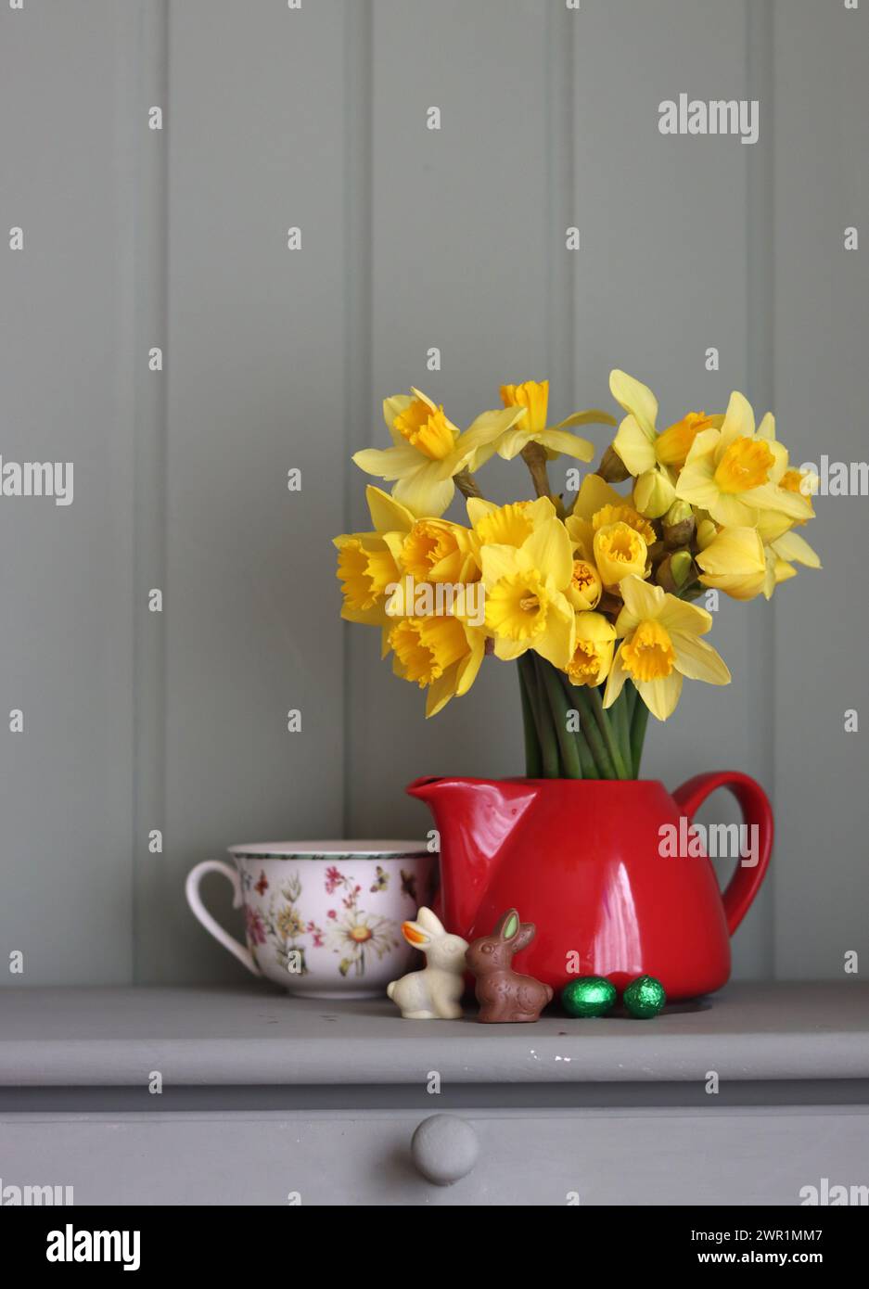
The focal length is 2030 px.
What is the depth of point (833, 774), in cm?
109.2
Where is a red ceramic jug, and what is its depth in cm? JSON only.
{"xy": [595, 874], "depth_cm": 91.9}
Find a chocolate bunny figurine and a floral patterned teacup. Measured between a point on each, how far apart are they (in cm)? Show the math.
Chocolate bunny figurine: pixel (502, 976), depth ≈ 88.9 cm
Floral patterned teacup: pixel (323, 912), depth ≈ 95.3 cm
Offset across the image ≈ 8.4 cm
Depth offset = 95.3 - 88.9 = 6.4 cm
Total distance = sqrt(offset across the image^2 + depth offset^2) = sqrt(8.4^2 + 6.4^2) = 10.6 cm
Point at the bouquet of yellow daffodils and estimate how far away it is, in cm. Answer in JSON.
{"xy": [571, 559], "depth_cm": 89.9}
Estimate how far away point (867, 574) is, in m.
1.10
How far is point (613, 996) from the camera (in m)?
0.90
